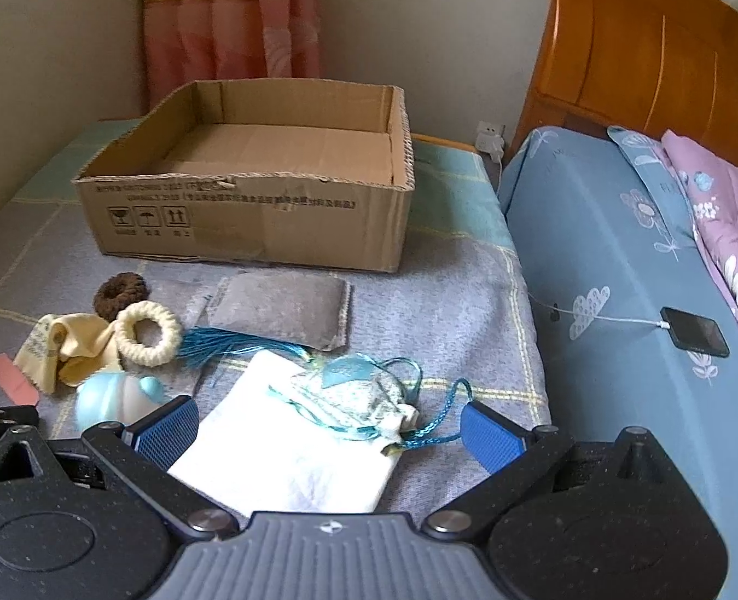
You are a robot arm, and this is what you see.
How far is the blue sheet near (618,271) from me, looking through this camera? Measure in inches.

23.7 in

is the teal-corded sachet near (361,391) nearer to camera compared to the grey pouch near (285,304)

yes

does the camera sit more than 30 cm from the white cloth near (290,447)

no

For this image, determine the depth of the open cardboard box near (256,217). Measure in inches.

10.7 in

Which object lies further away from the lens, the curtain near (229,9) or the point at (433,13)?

the point at (433,13)

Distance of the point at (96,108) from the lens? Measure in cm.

51.4 cm

